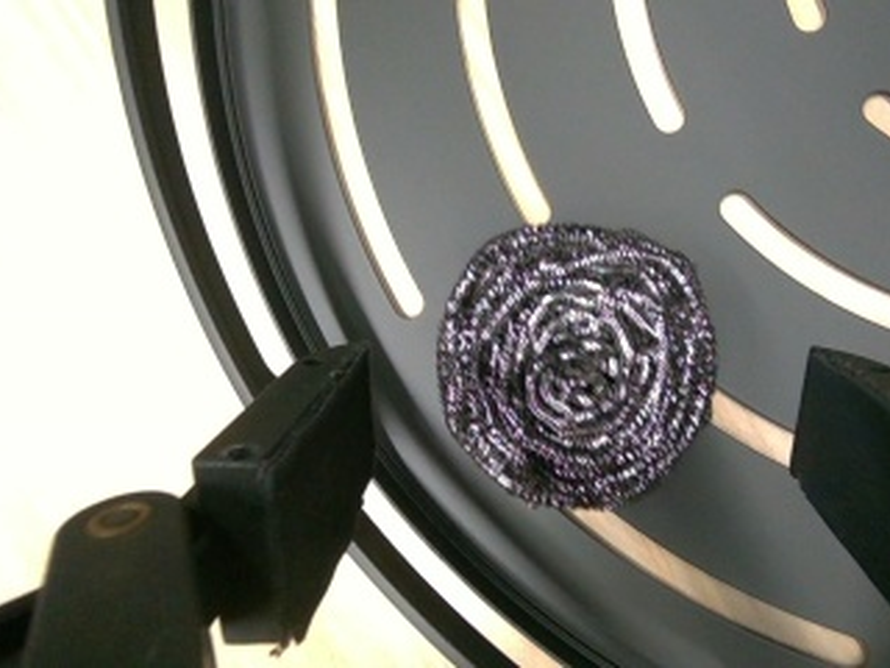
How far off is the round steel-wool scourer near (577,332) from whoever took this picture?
11.5 cm
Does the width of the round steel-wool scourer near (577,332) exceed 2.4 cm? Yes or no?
Yes
